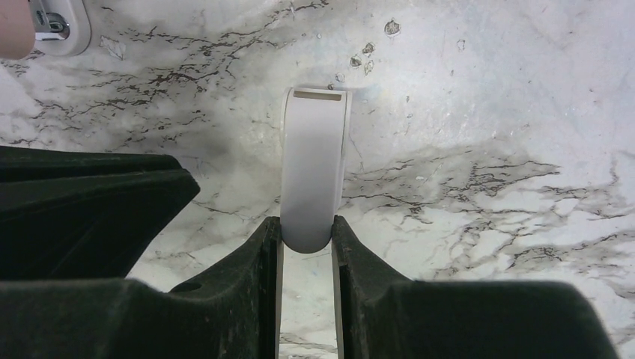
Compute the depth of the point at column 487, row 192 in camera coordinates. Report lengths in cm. about 16 cm
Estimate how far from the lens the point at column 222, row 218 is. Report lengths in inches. about 7 in
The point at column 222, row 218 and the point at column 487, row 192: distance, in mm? about 138 mm
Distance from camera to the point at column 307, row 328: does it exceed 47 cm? nope
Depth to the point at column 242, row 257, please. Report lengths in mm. about 94 mm
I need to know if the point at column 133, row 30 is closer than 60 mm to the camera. nope
